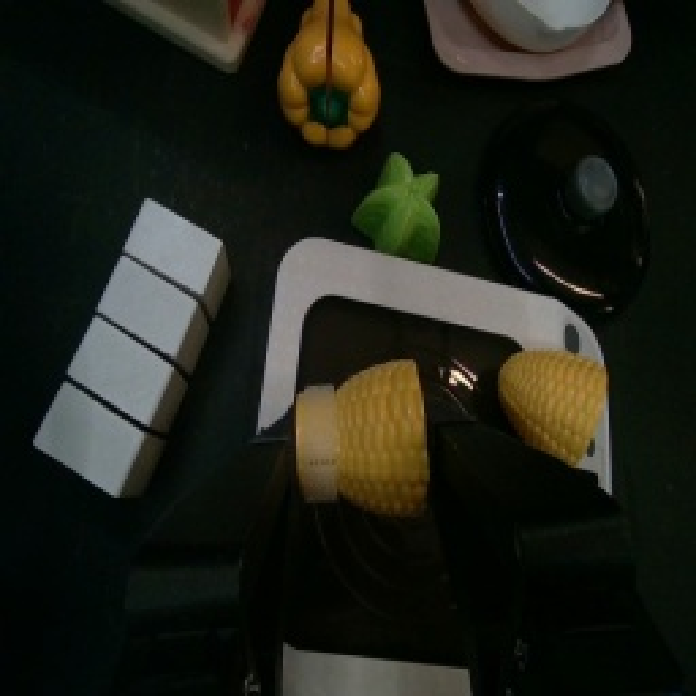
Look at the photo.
- Looking at this photo, what's the depth of point (618,561) (inches)?
- about 2.8 in
- I'd like the distance from the camera to point (140,637). Measure in inches.
- about 2.7 in
- Distance from camera to point (172,588): does it exceed 1 in?
- yes
- Distance of point (618,561) relative to point (227,591) (inches)?
- about 2.6 in
- Point (227,591) is how far from the camera (inches)?
- about 2.7 in
